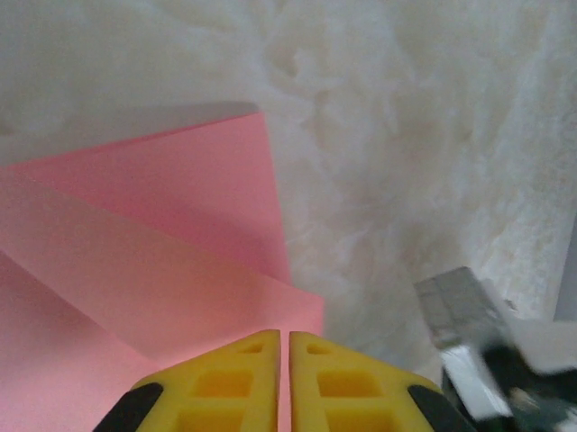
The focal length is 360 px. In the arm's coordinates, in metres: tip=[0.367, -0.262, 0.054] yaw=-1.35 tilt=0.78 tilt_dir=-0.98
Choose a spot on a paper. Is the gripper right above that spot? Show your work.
Paper: at (135, 240)
Going straight down, the gripper lands at: (213, 304)
Error right in the image ~ -0.024 m
Error up in the image ~ 0.027 m
Image right, in the arm's axes = (cos(yaw), sin(yaw)) = (cos(-1.35), sin(-1.35)) = (0.219, -0.976)
Image up, in the arm's axes = (-sin(yaw), cos(yaw)) = (0.976, 0.219)
Move = error right * image right + error up * image up = -0.024 * (0.219, -0.976) + 0.027 * (0.976, 0.219) = (0.021, 0.029) m
Target = tip + move = (0.367, -0.262) + (0.021, 0.029) = (0.388, -0.233) m
Length of the move = sqrt(0.021**2 + 0.029**2) = 0.036 m
Lined up (within 0.02 m)? 0.036 >= 0.02, so no
